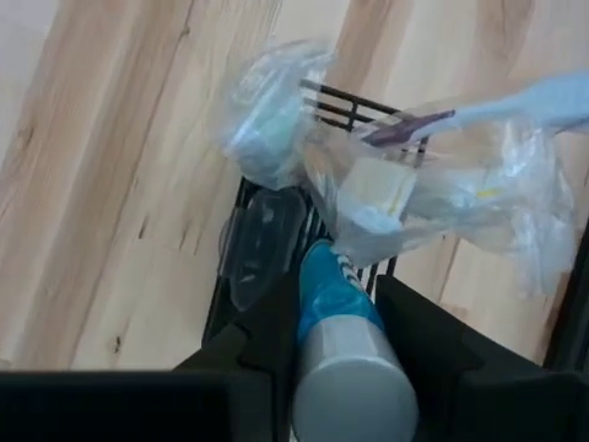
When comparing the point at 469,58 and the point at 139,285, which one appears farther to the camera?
the point at 469,58

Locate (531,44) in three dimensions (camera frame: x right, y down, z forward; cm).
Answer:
(17.8, -13.2, 29.4)

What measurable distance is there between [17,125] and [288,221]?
198mm

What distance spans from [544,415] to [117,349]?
0.268 meters

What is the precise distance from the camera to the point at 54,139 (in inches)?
10.00

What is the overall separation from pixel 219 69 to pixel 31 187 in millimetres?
142

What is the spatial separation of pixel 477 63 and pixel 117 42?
25.1 centimetres

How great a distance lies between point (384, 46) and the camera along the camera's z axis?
280 mm

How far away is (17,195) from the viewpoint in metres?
0.252

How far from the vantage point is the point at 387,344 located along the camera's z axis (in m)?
0.075

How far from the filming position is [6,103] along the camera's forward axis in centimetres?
25.0

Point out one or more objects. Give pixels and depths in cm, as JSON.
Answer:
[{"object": "teal silver-capped bottle", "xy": [342, 344], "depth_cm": 7.0}]

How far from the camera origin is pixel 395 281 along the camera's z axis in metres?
0.100

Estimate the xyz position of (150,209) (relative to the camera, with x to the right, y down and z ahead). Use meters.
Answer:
(-0.094, -0.008, 0.262)

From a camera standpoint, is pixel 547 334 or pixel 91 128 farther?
pixel 547 334

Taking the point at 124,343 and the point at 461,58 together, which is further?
the point at 461,58

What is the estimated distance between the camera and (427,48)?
28.4 cm

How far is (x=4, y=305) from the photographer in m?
0.251
